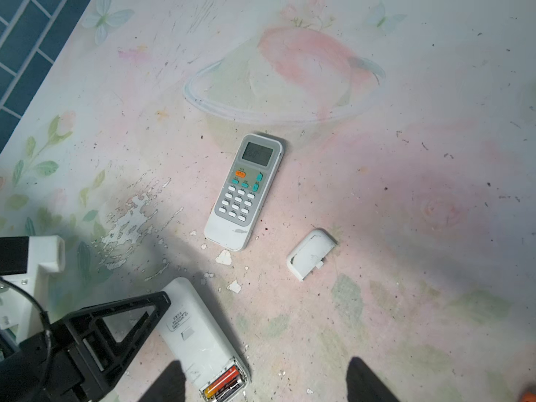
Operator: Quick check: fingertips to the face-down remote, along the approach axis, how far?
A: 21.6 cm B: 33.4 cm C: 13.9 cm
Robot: C: 13.9 cm
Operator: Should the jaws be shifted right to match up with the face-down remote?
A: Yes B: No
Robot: B: No
